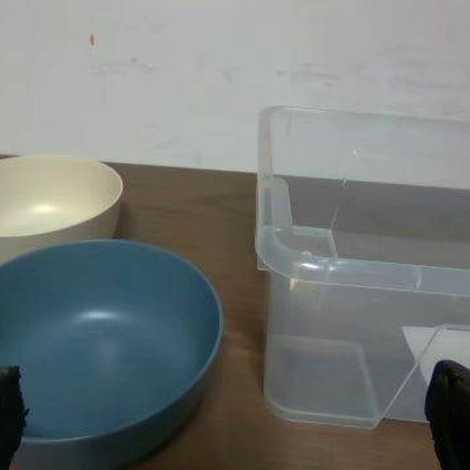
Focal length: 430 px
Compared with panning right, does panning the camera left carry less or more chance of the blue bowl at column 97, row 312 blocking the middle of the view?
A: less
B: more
B
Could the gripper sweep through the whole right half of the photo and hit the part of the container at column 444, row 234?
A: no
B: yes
B
